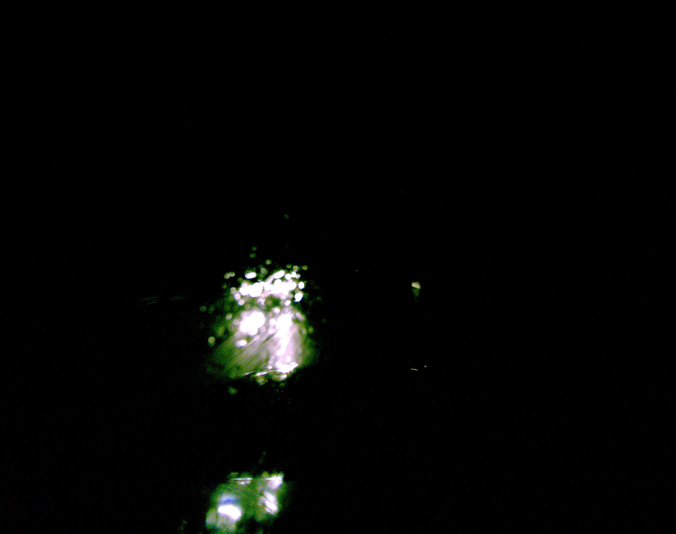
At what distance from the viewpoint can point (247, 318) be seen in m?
8.14

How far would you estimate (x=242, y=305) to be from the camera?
10.9 m

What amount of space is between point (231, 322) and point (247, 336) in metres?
1.87

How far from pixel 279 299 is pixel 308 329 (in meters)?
6.53

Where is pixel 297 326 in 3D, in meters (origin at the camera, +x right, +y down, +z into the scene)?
(-1.23, 1.62, 6.85)

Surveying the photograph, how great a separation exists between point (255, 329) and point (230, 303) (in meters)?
5.90

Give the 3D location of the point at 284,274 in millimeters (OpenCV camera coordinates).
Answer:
(-2888, 458, 12637)

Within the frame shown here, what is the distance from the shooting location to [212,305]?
10.5m

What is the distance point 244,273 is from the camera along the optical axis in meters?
51.7

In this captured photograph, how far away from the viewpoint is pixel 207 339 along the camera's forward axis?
5554mm

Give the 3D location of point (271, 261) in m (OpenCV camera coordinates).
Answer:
(-3.55, -0.17, 12.68)

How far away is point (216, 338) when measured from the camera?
5793mm

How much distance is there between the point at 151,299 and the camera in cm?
813

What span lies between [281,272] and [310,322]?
19.6ft

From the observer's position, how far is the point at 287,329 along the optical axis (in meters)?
6.50

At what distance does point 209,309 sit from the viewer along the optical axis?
33.2 ft

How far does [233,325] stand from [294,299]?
5720 millimetres
